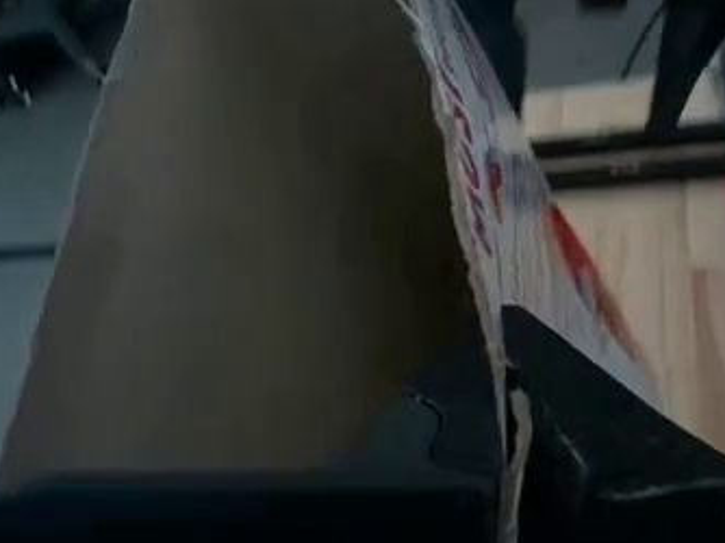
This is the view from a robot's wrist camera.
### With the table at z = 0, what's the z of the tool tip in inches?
18

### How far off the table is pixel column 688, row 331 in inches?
0

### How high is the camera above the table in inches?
22

